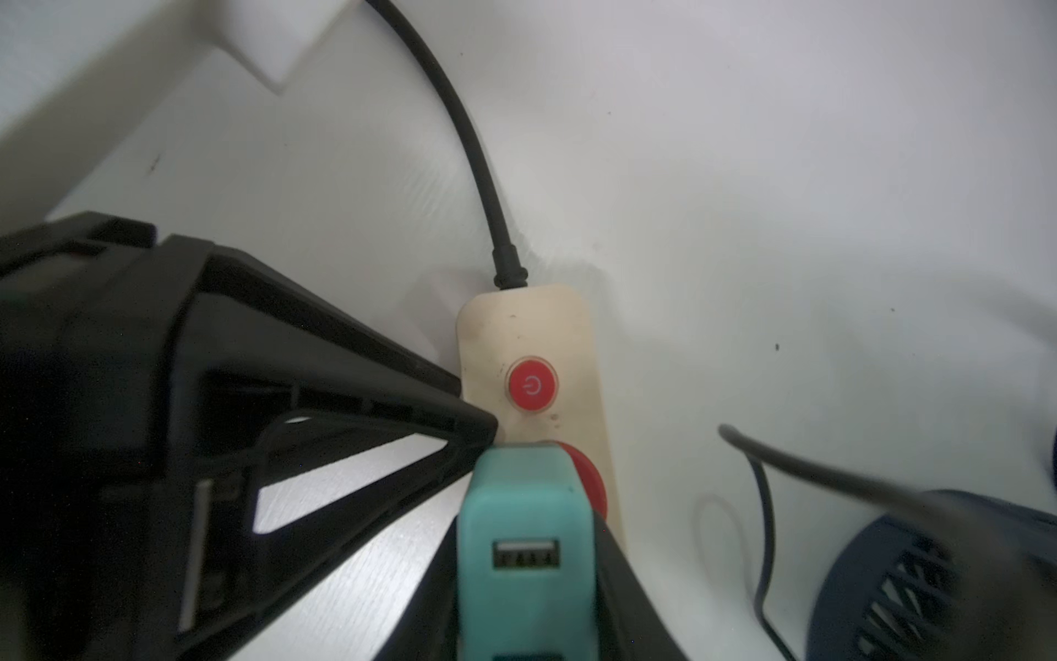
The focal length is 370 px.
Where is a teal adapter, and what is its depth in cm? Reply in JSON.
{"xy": [524, 508], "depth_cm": 7.3}
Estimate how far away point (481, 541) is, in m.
0.071
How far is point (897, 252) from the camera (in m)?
0.157
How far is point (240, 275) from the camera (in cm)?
7.3
